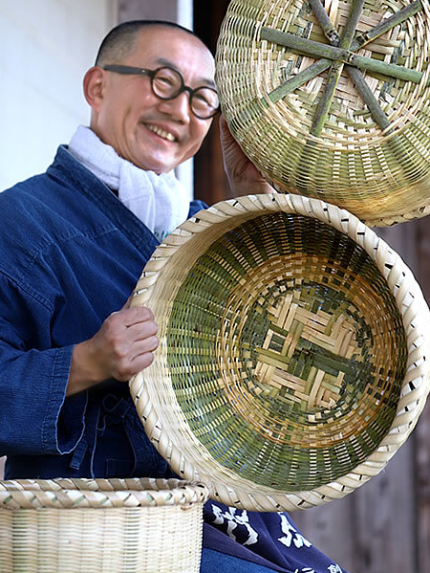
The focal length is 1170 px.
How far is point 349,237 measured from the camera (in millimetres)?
1901

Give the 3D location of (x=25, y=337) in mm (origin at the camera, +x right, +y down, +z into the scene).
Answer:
(-312, 83, 1930)

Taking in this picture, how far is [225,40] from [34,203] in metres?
0.43

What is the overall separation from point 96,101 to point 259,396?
2.27ft

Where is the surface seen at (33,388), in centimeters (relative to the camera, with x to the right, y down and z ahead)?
(-27, 16, 178)

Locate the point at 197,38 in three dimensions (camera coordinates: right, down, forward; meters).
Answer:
(-0.04, -0.49, 2.33)

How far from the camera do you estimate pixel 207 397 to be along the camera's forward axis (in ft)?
6.65

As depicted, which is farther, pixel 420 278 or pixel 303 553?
pixel 420 278

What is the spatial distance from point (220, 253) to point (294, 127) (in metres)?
0.31

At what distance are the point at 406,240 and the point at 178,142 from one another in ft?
7.62

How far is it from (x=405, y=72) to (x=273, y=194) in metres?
0.28

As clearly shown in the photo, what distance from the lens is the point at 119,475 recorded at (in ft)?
6.38

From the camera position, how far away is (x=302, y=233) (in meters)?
2.07

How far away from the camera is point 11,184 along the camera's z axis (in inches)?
120

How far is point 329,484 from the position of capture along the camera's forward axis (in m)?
1.70

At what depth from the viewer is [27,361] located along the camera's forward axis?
70.9 inches

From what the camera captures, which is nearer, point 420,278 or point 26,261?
point 26,261

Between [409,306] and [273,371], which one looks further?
[273,371]

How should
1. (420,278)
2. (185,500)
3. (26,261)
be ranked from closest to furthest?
(185,500), (26,261), (420,278)

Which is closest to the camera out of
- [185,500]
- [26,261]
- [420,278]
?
[185,500]

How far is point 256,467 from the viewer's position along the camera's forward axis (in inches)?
77.2

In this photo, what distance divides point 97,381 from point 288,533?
512mm

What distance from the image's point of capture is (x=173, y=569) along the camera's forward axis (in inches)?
63.9
